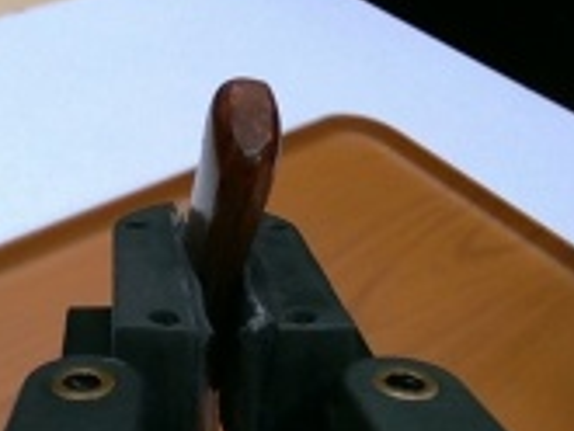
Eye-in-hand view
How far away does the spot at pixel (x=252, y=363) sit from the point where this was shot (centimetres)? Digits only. 8.2
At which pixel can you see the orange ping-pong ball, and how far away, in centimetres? orange ping-pong ball not visible
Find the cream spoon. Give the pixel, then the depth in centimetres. no cream spoon in view
